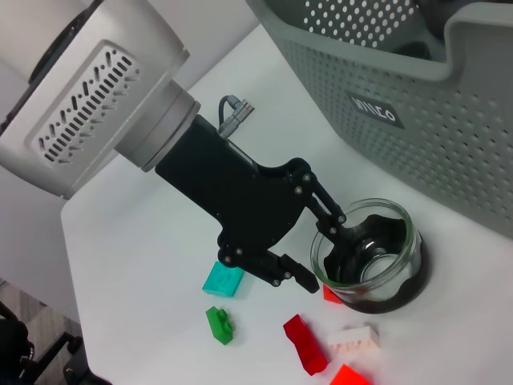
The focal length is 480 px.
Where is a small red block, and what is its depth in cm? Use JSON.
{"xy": [314, 361], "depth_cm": 33.2}
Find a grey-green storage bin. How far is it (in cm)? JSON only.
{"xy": [451, 102], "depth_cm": 24.0}
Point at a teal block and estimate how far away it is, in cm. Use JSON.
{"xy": [223, 281], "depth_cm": 44.1}
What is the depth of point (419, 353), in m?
0.307
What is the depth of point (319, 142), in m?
0.506
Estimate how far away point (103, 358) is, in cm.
49.0
